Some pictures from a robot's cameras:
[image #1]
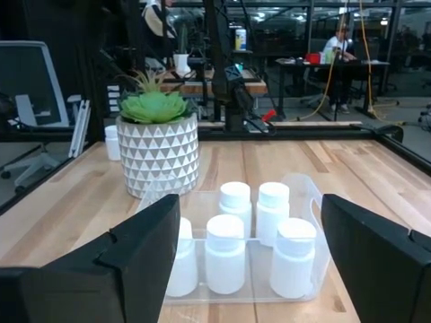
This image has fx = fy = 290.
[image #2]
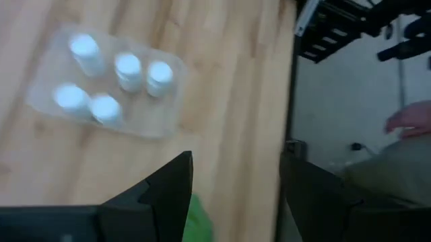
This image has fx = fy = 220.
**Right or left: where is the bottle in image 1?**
right

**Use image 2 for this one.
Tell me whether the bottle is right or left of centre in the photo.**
left

